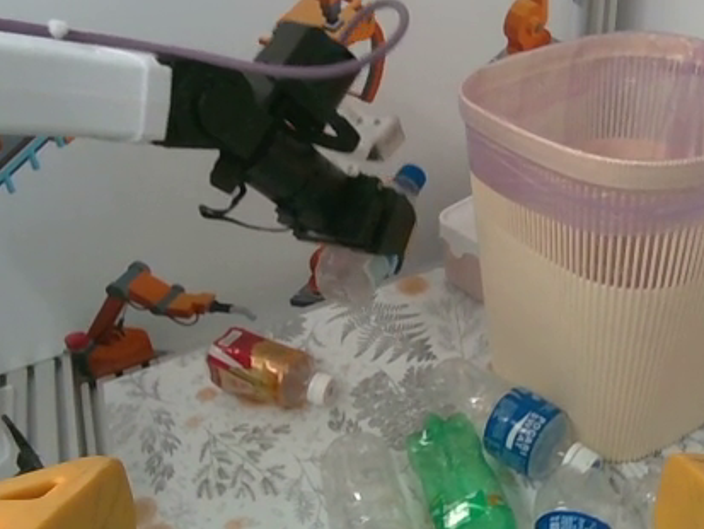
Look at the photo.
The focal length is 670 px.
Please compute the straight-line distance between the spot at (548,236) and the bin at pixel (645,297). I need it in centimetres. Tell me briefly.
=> Around 8.0 centimetres, point to point.
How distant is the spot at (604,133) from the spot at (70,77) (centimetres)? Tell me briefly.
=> Around 49.0 centimetres, point to point.
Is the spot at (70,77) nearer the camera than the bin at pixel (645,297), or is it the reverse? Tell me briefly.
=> The nearer one is the spot at (70,77).
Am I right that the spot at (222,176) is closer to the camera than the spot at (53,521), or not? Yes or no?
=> no
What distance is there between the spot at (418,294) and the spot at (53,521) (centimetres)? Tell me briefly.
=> Somewhere around 75.1 centimetres.
